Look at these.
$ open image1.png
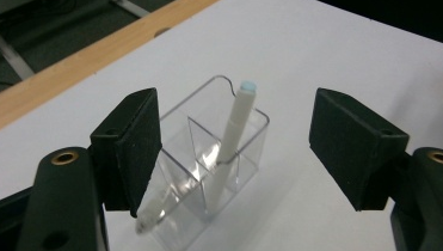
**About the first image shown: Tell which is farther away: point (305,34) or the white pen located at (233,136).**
point (305,34)

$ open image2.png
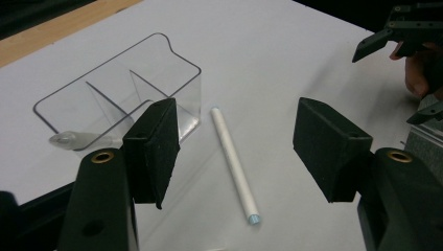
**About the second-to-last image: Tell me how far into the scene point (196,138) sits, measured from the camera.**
0.245 meters

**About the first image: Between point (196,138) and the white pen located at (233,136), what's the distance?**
0.062 meters

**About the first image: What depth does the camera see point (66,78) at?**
0.402 meters

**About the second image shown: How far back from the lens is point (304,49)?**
0.388 meters

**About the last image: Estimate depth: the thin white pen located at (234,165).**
0.247 meters

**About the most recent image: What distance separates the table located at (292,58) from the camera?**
0.376 meters

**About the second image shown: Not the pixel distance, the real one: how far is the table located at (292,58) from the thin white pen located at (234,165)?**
0.228 meters

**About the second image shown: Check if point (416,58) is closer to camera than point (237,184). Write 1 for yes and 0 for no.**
0

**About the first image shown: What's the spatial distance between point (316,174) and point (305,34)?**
0.258 meters

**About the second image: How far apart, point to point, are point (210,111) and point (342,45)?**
0.279 meters

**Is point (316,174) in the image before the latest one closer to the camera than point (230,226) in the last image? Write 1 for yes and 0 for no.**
0

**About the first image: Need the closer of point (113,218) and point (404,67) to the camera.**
point (113,218)

